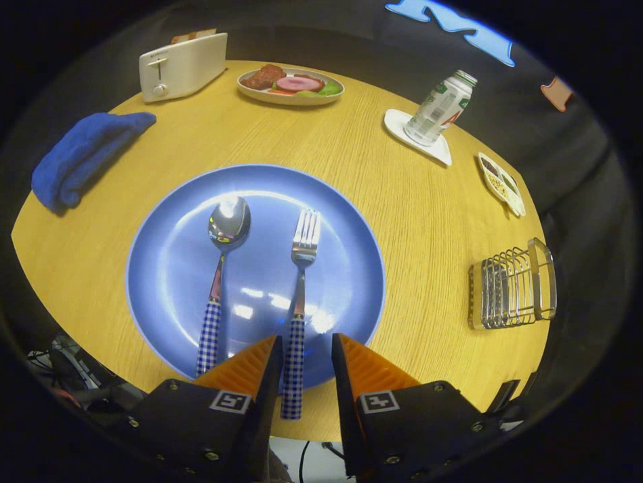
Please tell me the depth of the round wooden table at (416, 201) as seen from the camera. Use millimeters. 254 millimeters from the camera.
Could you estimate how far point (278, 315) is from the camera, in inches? Looks like 6.0 inches.
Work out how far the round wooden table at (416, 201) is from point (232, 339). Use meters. roughly 0.256 meters
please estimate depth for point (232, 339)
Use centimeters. Roughly 13.6 centimeters.
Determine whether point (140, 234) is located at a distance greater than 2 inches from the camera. Yes
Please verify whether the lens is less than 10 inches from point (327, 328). Yes
